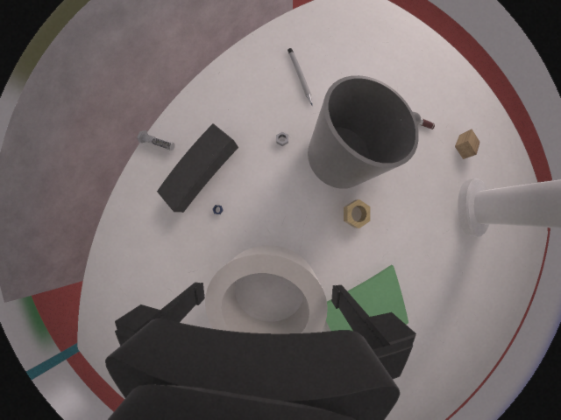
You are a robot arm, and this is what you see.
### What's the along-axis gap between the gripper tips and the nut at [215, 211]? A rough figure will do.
5cm

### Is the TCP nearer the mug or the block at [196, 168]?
The block

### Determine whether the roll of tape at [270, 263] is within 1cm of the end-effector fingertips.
No

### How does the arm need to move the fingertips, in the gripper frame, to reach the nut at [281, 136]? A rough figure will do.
Right 1cm; up 15cm; forward 5cm

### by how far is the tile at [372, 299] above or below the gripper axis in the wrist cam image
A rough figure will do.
Down 4cm

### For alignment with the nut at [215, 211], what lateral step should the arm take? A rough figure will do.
Left 6cm

